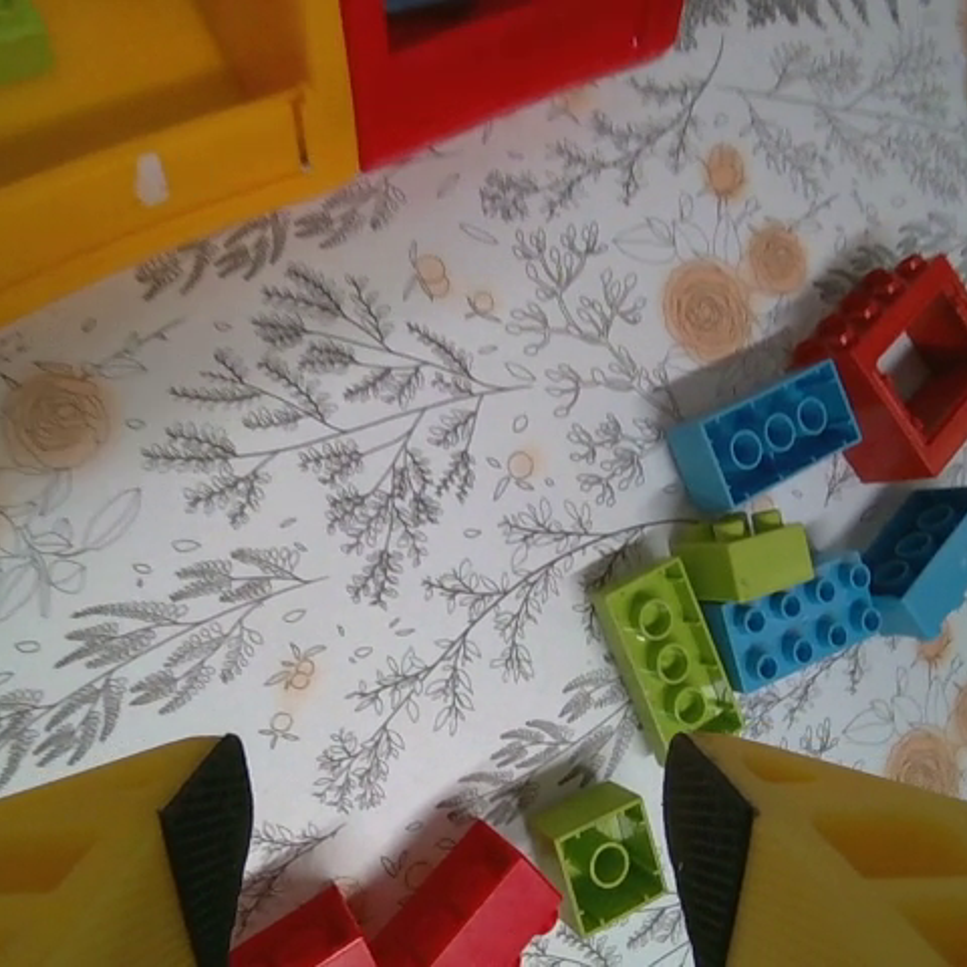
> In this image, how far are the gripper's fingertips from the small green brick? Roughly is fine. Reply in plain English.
The small green brick is 17 cm away.
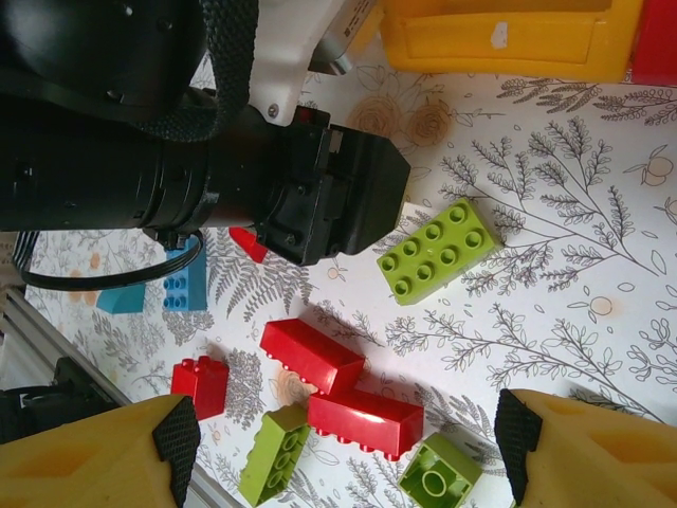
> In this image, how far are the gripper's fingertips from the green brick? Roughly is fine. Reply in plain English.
The green brick is 15 cm away.
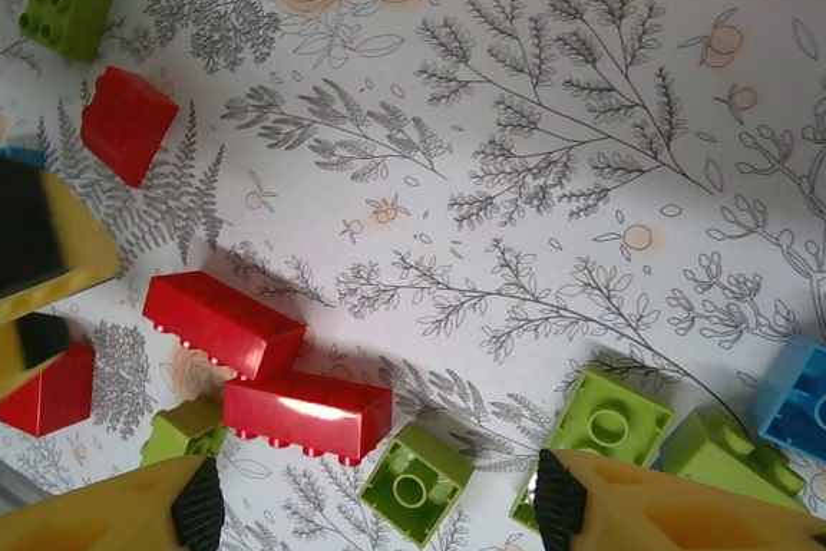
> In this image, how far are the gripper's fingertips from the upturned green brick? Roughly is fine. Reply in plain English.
The upturned green brick is 14 cm away.
